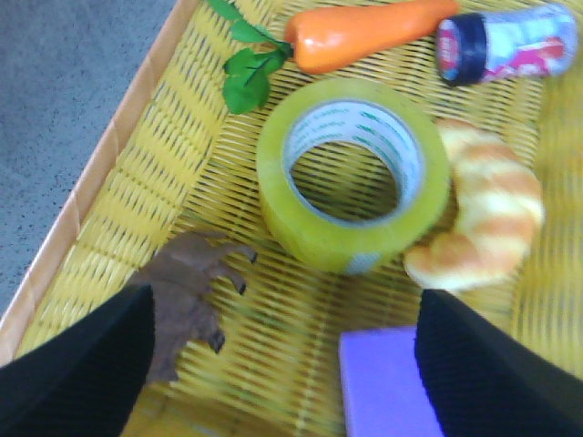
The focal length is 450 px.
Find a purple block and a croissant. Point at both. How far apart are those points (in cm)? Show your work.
Purple block: at (383, 388), depth ~ 20.0 cm
Croissant: at (482, 213), depth ~ 26.2 cm
Difference across the image ~ 10.4 cm
Depth difference = 26.2 - 20.0 = 6.2 cm
Distance = sqrt(difference across the image**2 + depth difference**2) = sqrt(10.4**2 + 6.2**2) = 12.1 cm
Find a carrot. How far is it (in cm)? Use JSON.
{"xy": [359, 31], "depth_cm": 31.0}
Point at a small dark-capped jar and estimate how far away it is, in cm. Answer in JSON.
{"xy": [505, 41], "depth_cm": 29.8}
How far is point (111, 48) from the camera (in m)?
0.356
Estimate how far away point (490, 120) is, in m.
0.322
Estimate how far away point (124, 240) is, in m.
0.246
